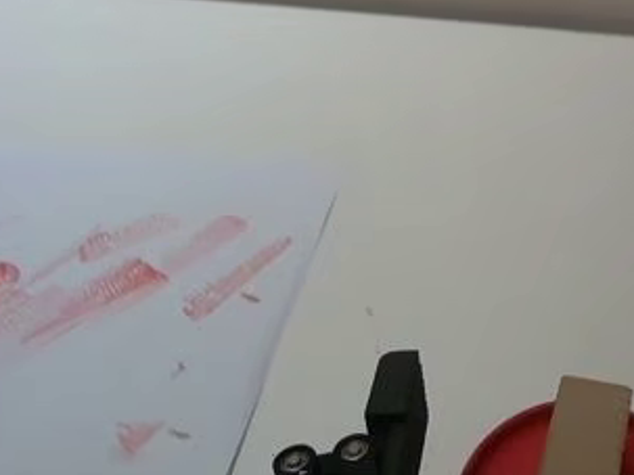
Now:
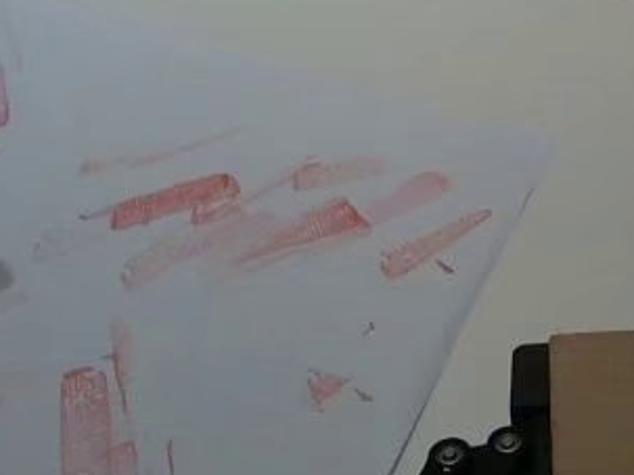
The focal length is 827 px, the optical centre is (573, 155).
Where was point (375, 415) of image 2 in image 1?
[195, 449]
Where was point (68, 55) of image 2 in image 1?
out of view
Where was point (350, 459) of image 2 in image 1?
out of view
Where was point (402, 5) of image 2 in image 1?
[175, 73]
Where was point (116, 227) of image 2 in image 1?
out of view
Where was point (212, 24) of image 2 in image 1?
out of view
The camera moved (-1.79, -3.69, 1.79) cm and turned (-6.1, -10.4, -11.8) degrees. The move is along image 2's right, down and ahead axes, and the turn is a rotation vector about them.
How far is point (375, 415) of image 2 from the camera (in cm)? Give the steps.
Same point in image 1: (195, 449)
Lens distortion: small
Corrected for the turn = (195, 449) rotated by (6.1, 10.4, 11.8) degrees = (333, 277)
Disparity in y = 277 - 415 = -138 px
Pixels from centre = 277 - 155 = 122 px
Depth = (focal length * move down - pixels from centre * move ahead) / disparity = (827 * (-3.69) - 122 * 1.79) / (-138) = (-3051.63 - 218.38) / (-138) = -3270.01 / (-138) = 23.7 cm
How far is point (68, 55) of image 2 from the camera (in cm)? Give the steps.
Same point in image 1: out of view, so can't triangulate
Depth ≈ 32.5 cm
